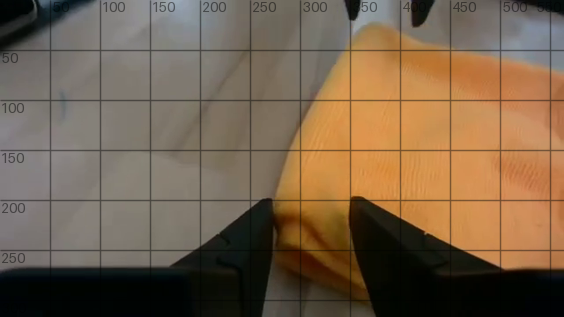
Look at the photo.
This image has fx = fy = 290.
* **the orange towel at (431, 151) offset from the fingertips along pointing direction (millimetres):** 52
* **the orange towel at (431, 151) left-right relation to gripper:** right
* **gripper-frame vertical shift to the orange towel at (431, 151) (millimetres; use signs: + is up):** 6
